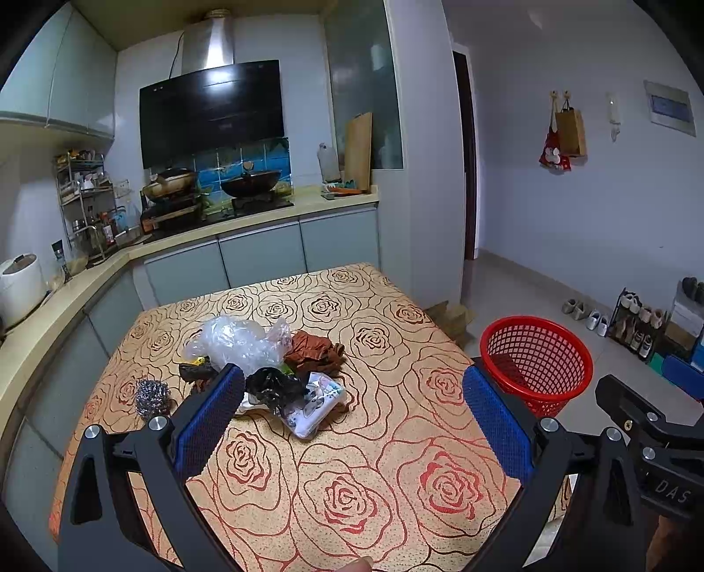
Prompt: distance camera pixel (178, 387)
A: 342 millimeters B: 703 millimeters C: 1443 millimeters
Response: A: 342 millimeters

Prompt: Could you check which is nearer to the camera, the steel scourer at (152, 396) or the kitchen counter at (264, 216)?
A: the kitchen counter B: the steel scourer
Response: B: the steel scourer

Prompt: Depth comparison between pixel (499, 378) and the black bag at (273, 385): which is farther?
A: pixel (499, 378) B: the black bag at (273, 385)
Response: A: pixel (499, 378)

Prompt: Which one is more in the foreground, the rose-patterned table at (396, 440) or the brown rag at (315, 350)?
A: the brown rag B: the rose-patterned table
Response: B: the rose-patterned table

